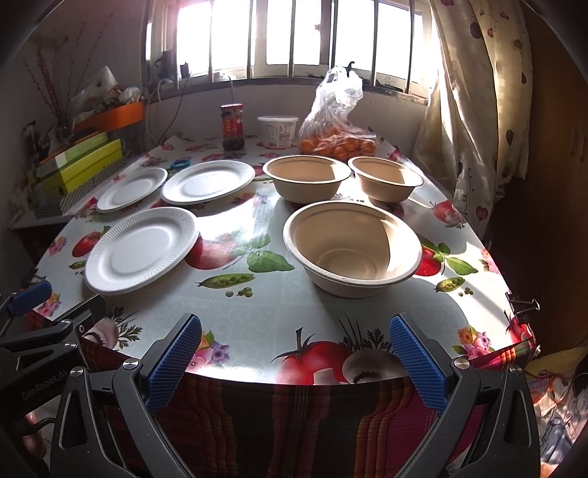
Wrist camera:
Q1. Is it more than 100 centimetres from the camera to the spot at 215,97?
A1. No

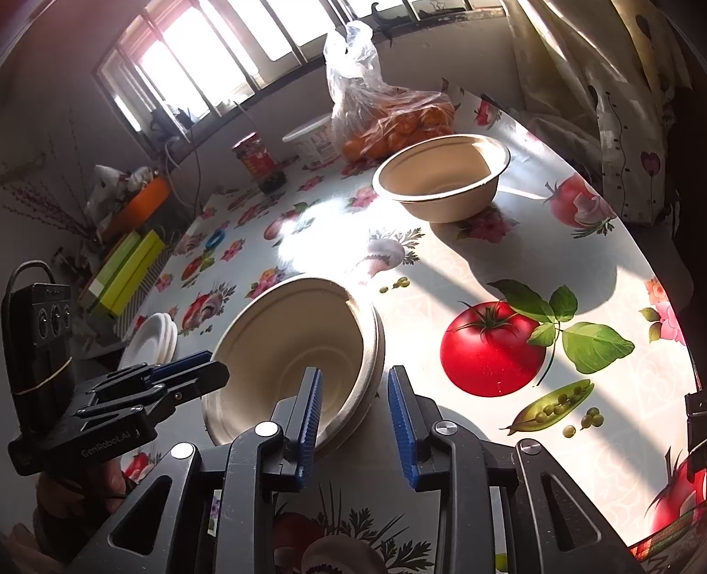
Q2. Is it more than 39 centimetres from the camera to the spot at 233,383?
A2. No

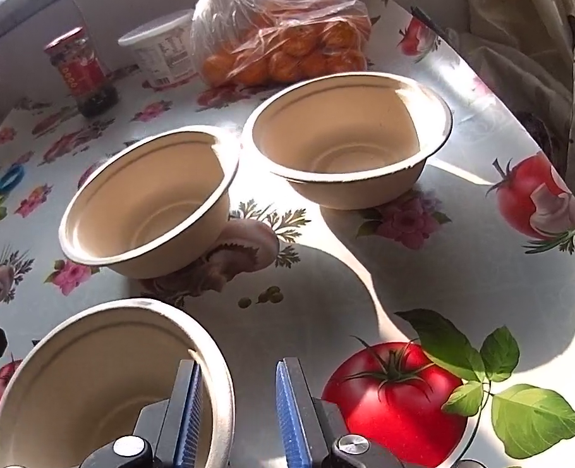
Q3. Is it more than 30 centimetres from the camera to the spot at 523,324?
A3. No

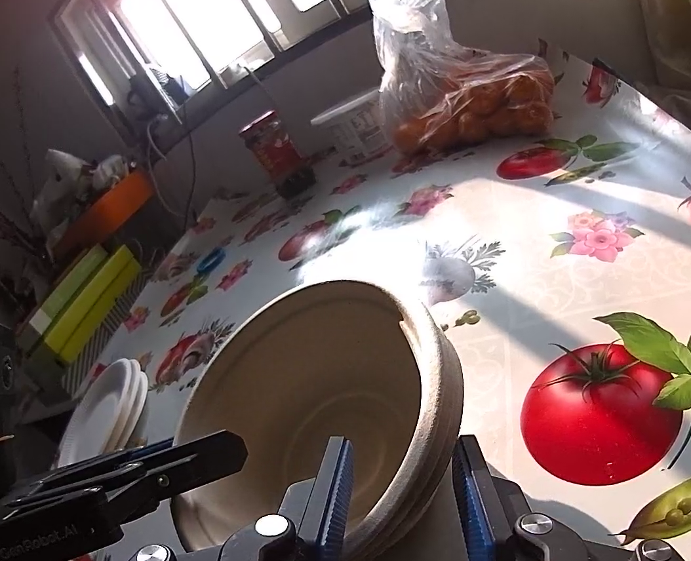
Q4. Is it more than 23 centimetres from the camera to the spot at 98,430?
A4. Yes

